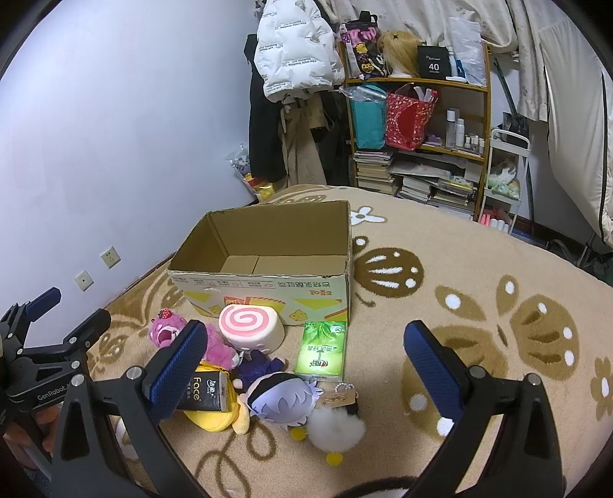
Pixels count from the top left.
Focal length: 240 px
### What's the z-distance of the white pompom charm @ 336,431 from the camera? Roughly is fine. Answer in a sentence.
The white pompom charm @ 336,431 sits 18 centimeters from the camera.

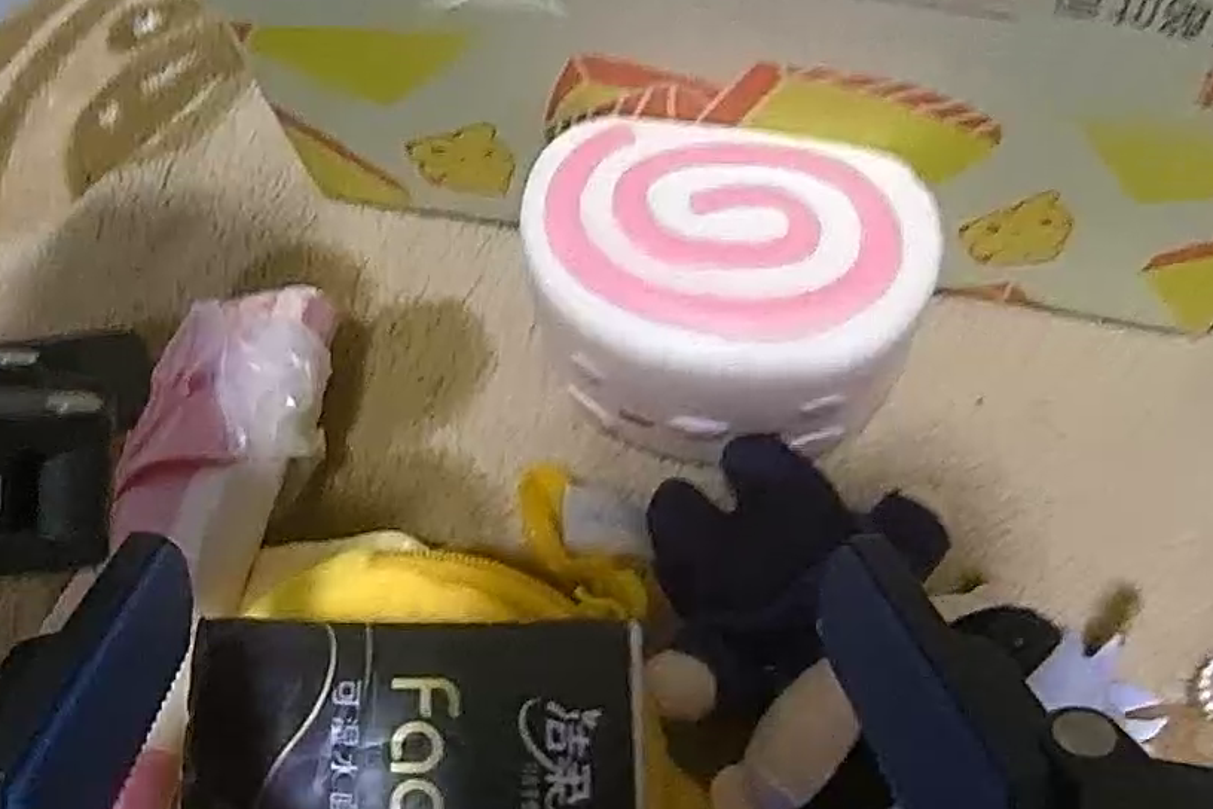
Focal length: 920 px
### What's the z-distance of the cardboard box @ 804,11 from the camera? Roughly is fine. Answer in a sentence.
The cardboard box @ 804,11 sits 14 centimeters from the camera.

